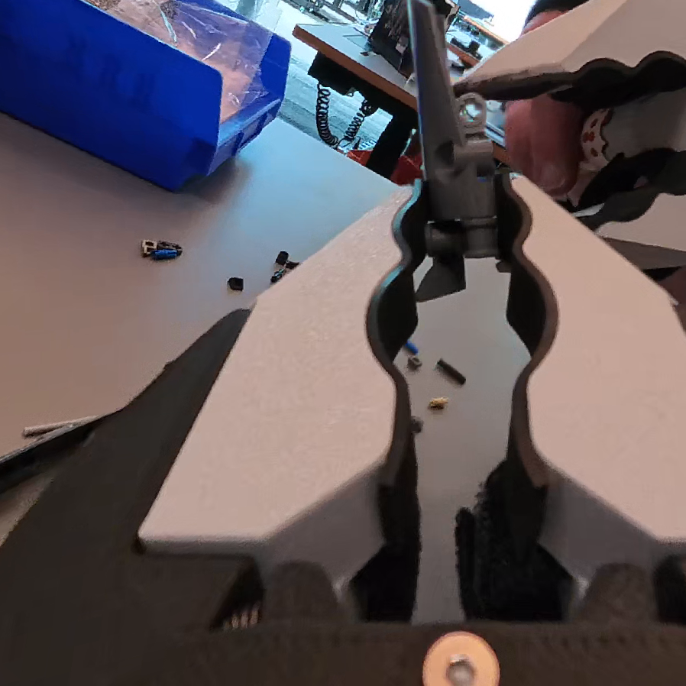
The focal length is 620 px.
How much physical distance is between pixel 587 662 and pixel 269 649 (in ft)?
0.085

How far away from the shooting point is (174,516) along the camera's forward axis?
73 millimetres

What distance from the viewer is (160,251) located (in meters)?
0.402

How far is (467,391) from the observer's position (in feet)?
1.432

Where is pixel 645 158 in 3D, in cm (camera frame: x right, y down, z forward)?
(10.4, -6.3, 18.7)

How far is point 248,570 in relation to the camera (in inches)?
2.71

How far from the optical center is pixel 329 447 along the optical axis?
0.077 m

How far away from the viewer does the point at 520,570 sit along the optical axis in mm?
253

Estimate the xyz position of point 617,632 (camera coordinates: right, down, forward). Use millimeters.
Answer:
(24, 24, 52)

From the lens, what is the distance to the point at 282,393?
84mm

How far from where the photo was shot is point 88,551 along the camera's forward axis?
2.85 inches

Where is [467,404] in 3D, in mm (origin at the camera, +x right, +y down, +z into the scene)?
(89, 39, 422)

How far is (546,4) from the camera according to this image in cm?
16.7
